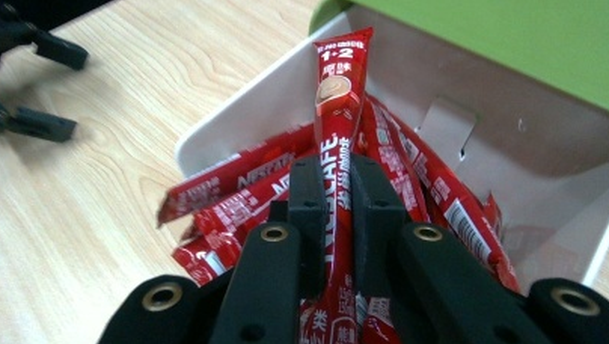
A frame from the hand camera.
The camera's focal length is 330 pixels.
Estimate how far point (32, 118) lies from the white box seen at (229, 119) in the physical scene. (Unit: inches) 8.1
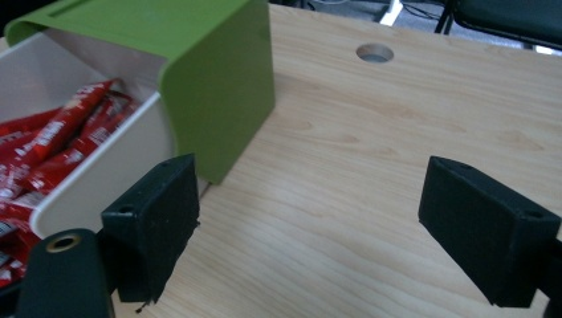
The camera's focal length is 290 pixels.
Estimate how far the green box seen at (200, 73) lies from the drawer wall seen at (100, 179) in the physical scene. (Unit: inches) 3.4
